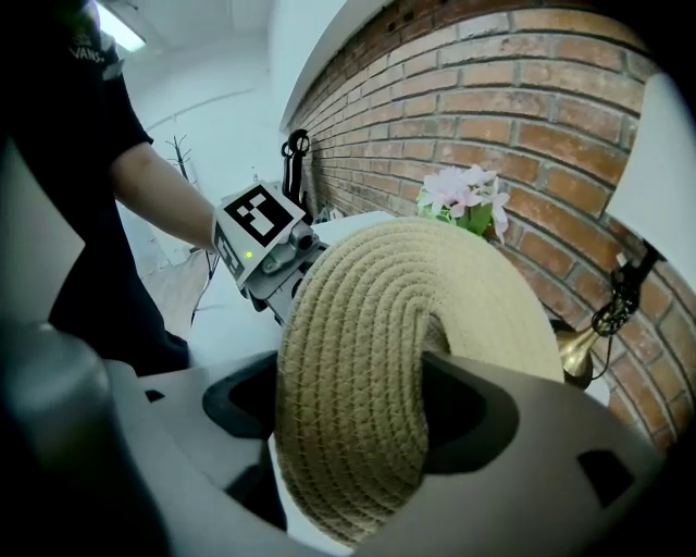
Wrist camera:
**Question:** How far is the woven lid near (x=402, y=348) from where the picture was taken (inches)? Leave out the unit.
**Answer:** 2.9

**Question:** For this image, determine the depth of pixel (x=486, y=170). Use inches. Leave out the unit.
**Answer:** 9.2

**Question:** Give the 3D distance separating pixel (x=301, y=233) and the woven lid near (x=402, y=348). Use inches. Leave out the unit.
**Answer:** 5.7

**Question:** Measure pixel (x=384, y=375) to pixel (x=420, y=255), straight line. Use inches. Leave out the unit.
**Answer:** 2.7

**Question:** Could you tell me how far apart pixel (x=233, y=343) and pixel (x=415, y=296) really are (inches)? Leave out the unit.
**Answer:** 12.0

